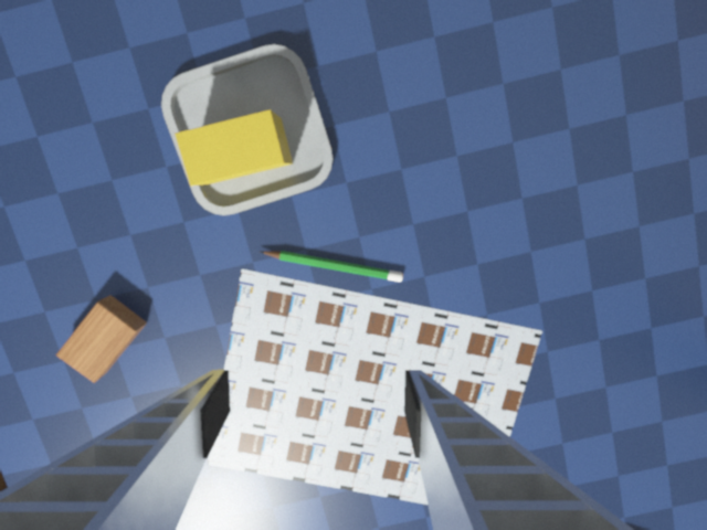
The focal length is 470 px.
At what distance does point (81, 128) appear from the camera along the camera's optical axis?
16.47 inches

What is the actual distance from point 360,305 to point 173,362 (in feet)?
0.630

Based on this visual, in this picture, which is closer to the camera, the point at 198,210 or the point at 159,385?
the point at 198,210

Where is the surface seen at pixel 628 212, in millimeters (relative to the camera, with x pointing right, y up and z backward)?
(256, 49, -440)

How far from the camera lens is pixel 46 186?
428mm

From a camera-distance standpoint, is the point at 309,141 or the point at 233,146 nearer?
the point at 233,146

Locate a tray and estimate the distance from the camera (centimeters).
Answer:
(248, 94), 41.2 centimeters

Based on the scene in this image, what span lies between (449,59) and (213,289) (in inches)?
11.78

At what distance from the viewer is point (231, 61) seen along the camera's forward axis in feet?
1.302

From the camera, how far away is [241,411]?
47.4 cm

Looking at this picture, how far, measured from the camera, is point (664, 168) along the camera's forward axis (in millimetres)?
432

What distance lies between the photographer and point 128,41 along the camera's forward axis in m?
0.405

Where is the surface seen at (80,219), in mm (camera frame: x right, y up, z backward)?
(-252, 42, -434)

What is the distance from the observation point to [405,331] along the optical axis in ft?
1.508

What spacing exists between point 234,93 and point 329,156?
0.099 m

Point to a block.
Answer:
(234, 148)

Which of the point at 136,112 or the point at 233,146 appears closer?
the point at 233,146

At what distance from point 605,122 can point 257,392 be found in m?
0.414

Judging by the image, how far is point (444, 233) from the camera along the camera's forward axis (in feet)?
1.448

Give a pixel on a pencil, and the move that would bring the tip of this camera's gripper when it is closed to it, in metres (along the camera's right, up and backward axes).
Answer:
[335, 265], offset (-0.004, 0.043, -0.273)
